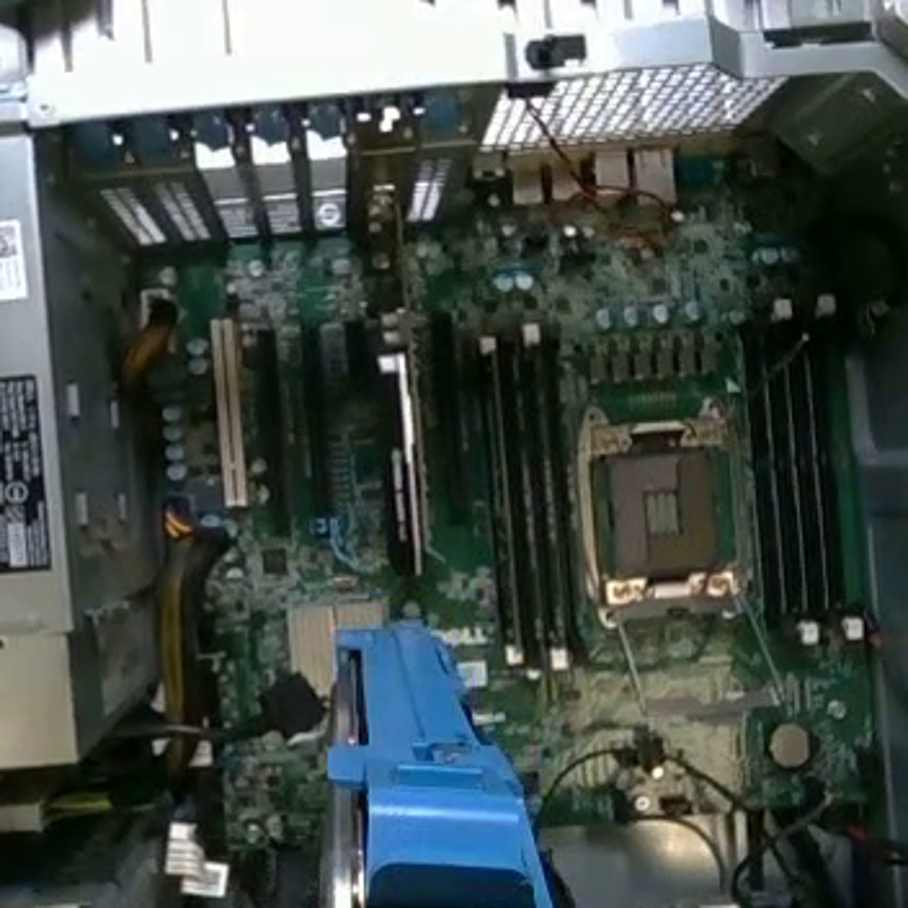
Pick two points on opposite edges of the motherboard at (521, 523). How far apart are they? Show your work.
Real size ≈ 30.6 cm
Edge pixels: (490, 177), (549, 824)
Apparent size = √((549 - 490)² + (824 - 177)²) = 650 px
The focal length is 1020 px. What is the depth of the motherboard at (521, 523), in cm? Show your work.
Distance = focal length × real size / apparent size = 1020 × 30.6 / 650 = 48.0 cm
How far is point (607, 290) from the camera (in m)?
0.48
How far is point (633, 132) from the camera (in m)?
0.42
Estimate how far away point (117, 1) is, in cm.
49.5
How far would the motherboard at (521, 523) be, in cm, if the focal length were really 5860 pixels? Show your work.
Distance = focal length × real size / apparent size = 5860 × 30.6 / 650 = 275.9 cm
